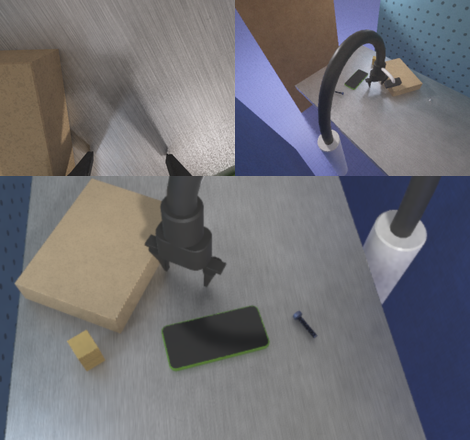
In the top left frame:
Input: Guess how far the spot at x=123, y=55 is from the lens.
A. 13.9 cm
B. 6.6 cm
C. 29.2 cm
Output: A.
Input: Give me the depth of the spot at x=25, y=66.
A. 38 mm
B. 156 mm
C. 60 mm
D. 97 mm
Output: D.
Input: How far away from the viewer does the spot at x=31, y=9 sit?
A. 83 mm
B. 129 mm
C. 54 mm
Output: B.
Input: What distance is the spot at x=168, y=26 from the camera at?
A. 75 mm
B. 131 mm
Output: B.
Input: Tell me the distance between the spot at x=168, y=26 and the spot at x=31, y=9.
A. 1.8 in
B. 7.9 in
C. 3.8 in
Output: C.
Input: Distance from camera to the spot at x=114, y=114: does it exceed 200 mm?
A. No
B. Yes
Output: A.
